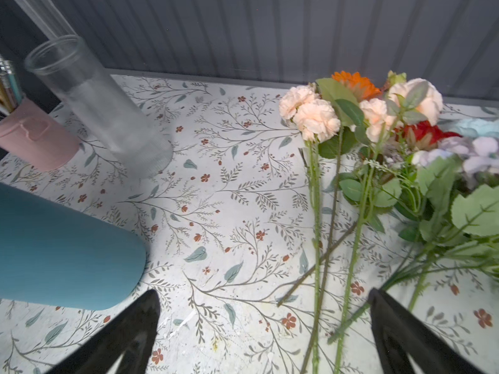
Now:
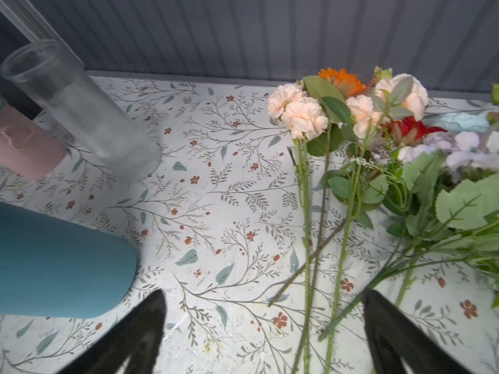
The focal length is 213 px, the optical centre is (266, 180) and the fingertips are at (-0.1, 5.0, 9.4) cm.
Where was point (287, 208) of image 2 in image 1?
[297, 209]
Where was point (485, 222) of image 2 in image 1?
out of view
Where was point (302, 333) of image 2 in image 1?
[311, 335]
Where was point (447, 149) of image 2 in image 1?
[463, 154]
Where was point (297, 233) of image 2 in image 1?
[307, 234]
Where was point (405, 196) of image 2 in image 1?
[418, 201]
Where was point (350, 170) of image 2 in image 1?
[362, 173]
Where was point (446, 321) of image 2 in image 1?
[459, 329]
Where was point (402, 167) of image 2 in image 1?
[416, 171]
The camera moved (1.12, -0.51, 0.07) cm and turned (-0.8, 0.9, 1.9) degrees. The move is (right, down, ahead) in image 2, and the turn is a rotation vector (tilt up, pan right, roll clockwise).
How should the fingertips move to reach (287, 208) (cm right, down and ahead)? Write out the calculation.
Match in image 1: (297, 209)
Lens distortion: small
With the camera's turn undone = (297, 209) rotated by (0.8, -0.9, -1.9) degrees = (294, 205)
Parallax in x = 294 - 287 = 7 px, too small to triangulate
Estimated depth ≈ 32.3 cm
Right of the camera ≈ 3.3 cm
Down from the camera ≈ 4.0 cm
From the fingertips = (right, down, depth) - fingertips = (3.3, 4.0, 32.3) - (-0.1, 5.0, 9.4) = (3.4, -1.0, 22.9) cm
Would the fingertips close on that exact spot? no
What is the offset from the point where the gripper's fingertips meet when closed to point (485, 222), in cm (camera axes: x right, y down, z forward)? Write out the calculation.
Match in image 1: out of view, so can't triangulate
Estimated depth ≈ 20.3 cm
Right of the camera ≈ 21.1 cm
Down from the camera ≈ 3.8 cm
From the fingertips = (right, down, depth) - fingertips = (21.1, 3.8, 20.3) - (-0.1, 5.0, 9.4) = (21.2, -1.2, 10.9) cm
Would the fingertips close on that exact spot? no
